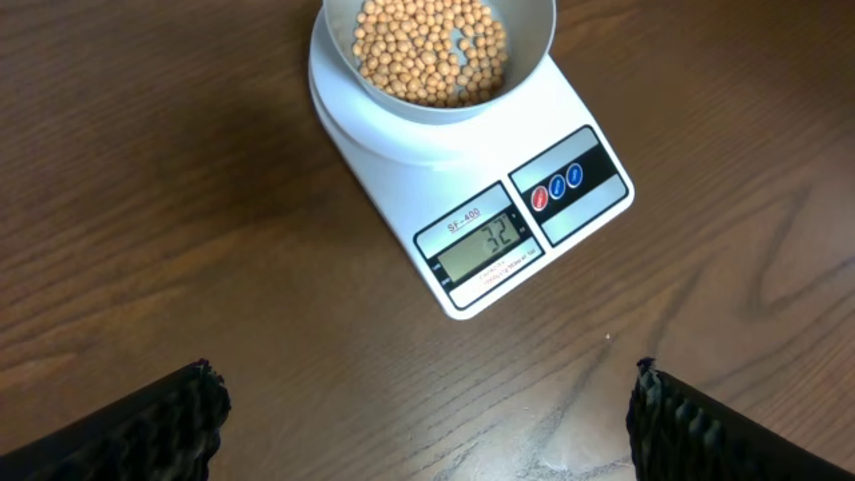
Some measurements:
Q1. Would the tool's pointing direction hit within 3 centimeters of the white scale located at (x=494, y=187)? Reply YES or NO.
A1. NO

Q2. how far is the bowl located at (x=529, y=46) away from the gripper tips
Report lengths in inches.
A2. 8.3 inches

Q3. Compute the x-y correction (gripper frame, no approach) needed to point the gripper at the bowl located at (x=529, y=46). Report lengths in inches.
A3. right: 2.2 inches, then up: 2.5 inches

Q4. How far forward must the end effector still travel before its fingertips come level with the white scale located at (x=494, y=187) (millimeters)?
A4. 189 millimeters

